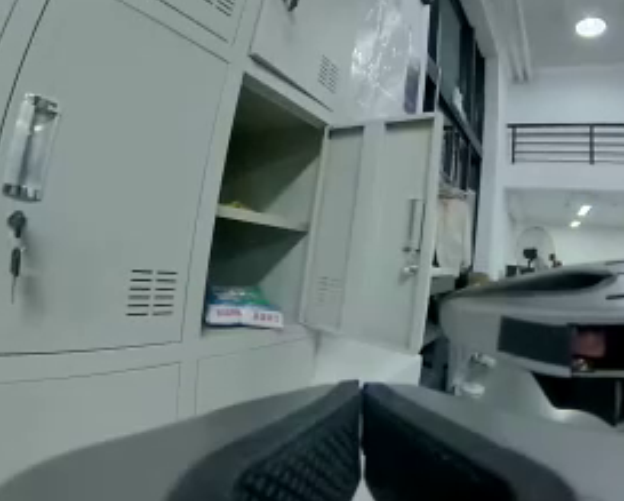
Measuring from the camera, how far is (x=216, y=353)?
546mm

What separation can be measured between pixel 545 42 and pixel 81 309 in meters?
7.288

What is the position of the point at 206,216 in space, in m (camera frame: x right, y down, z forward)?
(-0.155, -0.049, 0.503)

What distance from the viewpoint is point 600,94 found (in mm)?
4599

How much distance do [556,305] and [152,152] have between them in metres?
0.456

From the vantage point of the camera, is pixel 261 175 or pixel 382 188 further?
pixel 261 175

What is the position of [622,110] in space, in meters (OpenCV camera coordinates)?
(5.535, -2.419, 4.383)

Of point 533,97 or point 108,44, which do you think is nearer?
point 108,44

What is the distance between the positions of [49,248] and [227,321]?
32.0 cm

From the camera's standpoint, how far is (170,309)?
47.6cm

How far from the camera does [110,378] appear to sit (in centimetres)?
41.5

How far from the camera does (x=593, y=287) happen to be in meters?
0.128

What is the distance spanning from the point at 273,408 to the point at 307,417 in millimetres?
11

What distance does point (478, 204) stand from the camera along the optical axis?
552.8 cm

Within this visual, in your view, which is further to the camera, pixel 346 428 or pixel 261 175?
pixel 261 175

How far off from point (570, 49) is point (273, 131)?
688.8 centimetres

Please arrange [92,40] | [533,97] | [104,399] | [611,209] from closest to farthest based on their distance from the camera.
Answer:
[92,40] → [104,399] → [611,209] → [533,97]

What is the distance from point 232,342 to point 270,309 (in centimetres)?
10.0

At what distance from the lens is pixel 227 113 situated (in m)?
0.502

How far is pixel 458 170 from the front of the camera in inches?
196.78

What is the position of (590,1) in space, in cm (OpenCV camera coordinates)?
(424.0, -382.5, 345.6)

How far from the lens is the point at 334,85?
27.33 inches

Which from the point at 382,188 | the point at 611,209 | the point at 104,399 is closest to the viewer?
the point at 104,399
